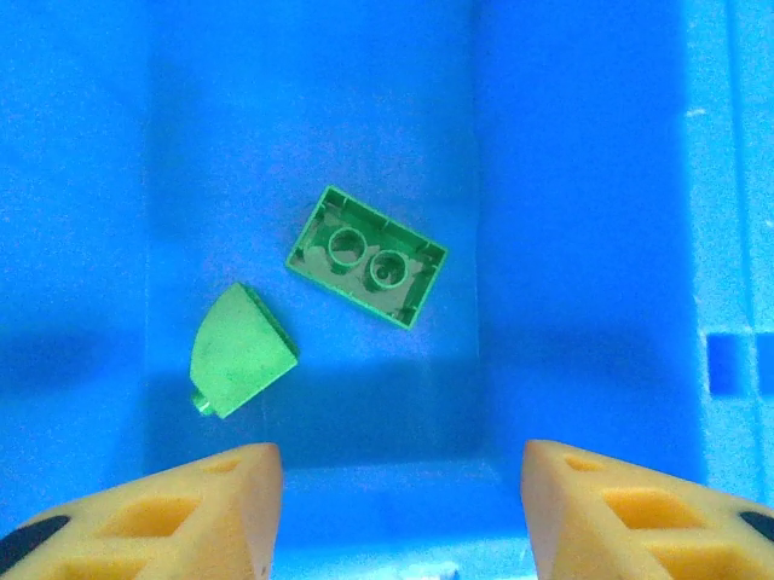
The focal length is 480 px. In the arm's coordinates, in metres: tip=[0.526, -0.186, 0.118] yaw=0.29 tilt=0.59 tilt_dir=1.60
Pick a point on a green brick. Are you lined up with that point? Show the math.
Green brick: pixel (367, 255)
Where the gripper would land: (360, 410)
Gap right in the image: about 0.000 m
Gap up in the image: about 0.056 m
Image right, in the arm's axes = (cos(yaw), sin(yaw)) = (cos(0.29), sin(0.29)) = (0.958, 0.286)
Image up, in the arm's axes = (-sin(yaw), cos(yaw)) = (-0.286, 0.958)
Move = gap right * image right + gap up * image up = 0.000 * (0.958, 0.286) + 0.056 * (-0.286, 0.958) = (-0.016, 0.054) m
Target = tip + move = (0.526, -0.186) + (-0.016, 0.054) = (0.510, -0.132) m
Distance to move = sqrt((-0.016)^2 + 0.054^2) = 0.056 m
Lined up (within 0.02 m)? 0.056 >= 0.02, so no
